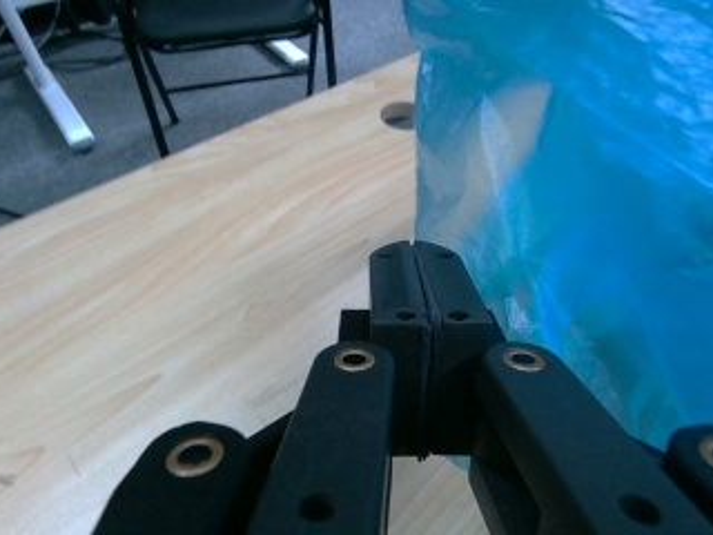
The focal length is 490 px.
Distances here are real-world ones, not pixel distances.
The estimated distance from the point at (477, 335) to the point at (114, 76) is 1892mm.
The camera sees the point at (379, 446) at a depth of 56mm.
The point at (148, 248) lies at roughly 373mm from the camera.
